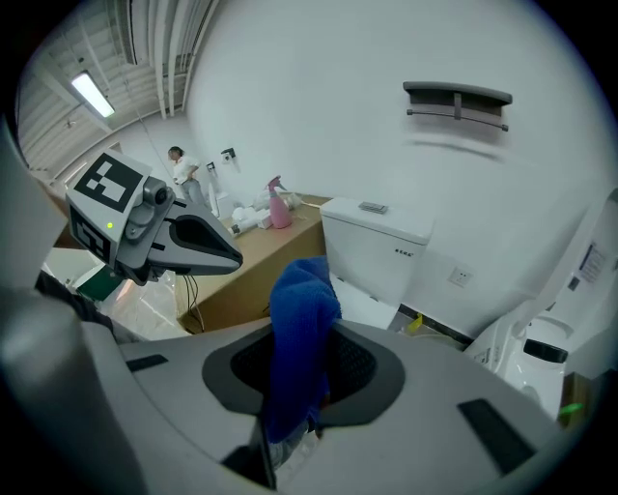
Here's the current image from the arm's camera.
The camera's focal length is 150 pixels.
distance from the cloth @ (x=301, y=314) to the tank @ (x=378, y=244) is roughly 15.6 inches
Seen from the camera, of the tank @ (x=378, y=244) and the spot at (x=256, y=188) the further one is the spot at (x=256, y=188).
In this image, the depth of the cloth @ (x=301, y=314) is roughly 3.0 inches.
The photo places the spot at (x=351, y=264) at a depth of 21.7 inches.
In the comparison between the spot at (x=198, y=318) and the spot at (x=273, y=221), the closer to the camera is the spot at (x=198, y=318).
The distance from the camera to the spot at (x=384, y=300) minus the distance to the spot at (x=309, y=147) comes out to -6.8 inches.
